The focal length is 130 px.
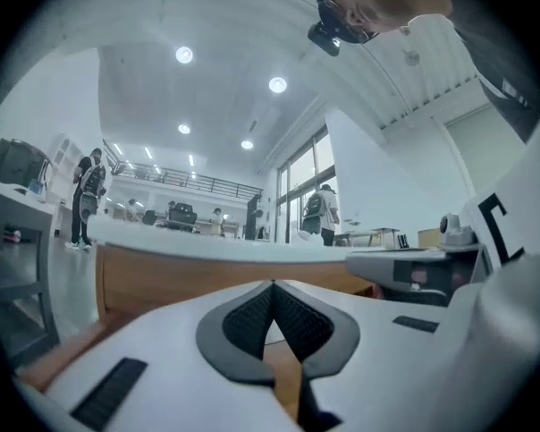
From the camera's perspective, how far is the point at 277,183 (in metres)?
6.468

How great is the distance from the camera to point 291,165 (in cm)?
558.2

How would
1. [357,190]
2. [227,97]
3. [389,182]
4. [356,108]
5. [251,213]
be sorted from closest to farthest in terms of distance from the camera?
[251,213], [356,108], [389,182], [357,190], [227,97]

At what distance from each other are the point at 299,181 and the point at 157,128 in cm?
686.8

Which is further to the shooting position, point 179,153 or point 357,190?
point 179,153

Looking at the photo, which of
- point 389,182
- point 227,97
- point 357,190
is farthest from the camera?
point 227,97

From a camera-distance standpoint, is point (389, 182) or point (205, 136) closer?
point (389, 182)

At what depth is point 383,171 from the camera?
1.945m

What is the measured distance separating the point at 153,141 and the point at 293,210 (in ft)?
23.597

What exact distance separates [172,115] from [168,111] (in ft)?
0.844

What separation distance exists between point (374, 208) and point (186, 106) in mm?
6882

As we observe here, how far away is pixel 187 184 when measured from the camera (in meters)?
5.648

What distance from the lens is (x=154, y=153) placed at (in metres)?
4.877

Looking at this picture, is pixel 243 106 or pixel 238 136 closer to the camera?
pixel 243 106

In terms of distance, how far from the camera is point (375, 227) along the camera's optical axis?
6.634ft

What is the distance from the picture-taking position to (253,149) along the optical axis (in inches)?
240.41

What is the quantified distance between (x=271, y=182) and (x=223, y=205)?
254.2cm

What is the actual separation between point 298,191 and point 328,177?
1.378 m

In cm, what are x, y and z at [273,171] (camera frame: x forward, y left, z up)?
(669.1, -16.0, 228.8)

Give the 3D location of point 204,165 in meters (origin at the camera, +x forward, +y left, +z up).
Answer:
(6.142, 3.287, 2.560)

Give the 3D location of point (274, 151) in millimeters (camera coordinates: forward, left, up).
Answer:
(5606, -177, 2838)

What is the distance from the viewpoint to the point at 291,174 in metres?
5.567

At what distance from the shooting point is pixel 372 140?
7.016ft
